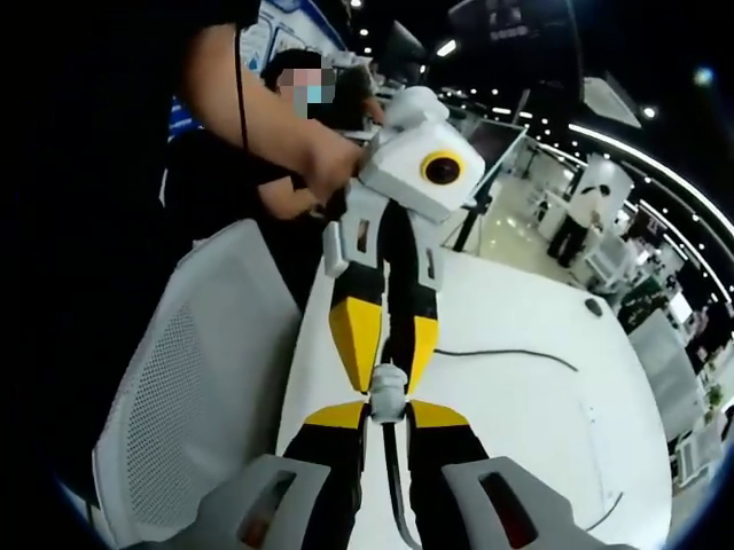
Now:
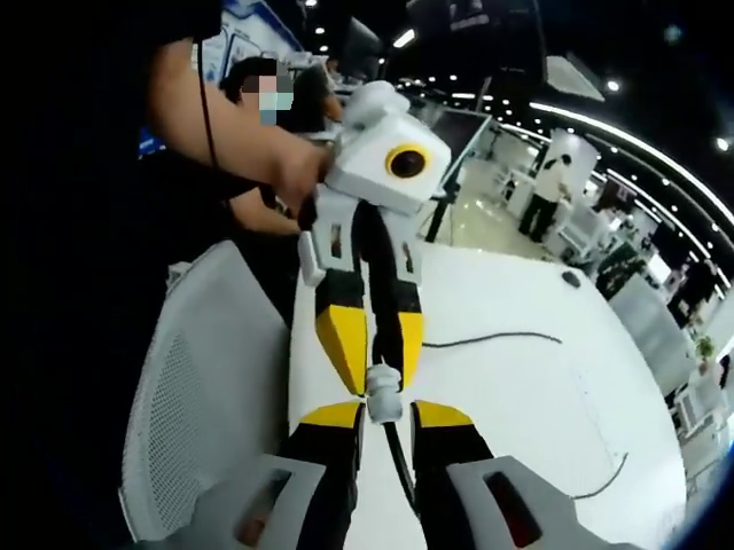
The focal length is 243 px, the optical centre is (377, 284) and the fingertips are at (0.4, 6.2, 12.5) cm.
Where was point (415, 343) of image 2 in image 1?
[427, 348]
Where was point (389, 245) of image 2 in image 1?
[414, 249]
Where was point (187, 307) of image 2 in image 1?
[197, 280]
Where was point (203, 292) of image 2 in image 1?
[216, 267]
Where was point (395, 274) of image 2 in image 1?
[416, 278]
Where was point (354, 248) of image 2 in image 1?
[379, 245]
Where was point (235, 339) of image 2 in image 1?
[244, 318]
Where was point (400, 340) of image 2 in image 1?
[413, 344]
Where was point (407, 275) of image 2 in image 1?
[428, 281]
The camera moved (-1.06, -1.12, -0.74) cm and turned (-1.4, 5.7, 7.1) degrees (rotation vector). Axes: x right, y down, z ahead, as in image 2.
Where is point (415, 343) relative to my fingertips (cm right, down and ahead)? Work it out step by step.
In image 1: (427, 348)
Lens distortion: small
Corrected for the turn = (427, 348) rotated by (1.4, -5.7, -7.1) degrees = (409, 336)
Shift in y = 336 - 343 = -7 px, too small to triangulate
Depth by eye ≈ 14.5 cm
Right of the camera = (x - centre x) * depth / focal length = (415 - 377) * 14.5 / 243 = 2.3 cm
Down from the camera = (y - centre y) * depth / focal length = (343 - 284) * 14.5 / 243 = 3.5 cm
From the fingertips = (right, down, depth) - fingertips = (2.3, 3.5, 14.5) - (0.4, 6.2, 12.5) = (1.9, -2.7, 2.0) cm
Between the fingers? no
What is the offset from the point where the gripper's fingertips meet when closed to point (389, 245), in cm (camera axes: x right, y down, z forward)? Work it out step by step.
In image 1: (414, 249)
Lens distortion: small
Corrected for the turn = (414, 249) rotated by (1.4, -5.7, -7.1) degrees = (385, 240)
Shift in y = 240 - 245 = -5 px, too small to triangulate
Depth by eye ≈ 16.4 cm
Right of the camera = (x - centre x) * depth / focal length = (389 - 377) * 16.4 / 243 = 0.8 cm
Down from the camera = (y - centre y) * depth / focal length = (245 - 284) * 16.4 / 243 = -2.6 cm
From the fingertips = (right, down, depth) - fingertips = (0.8, -2.6, 16.4) - (0.4, 6.2, 12.5) = (0.4, -8.8, 3.9) cm
Between the fingers? no
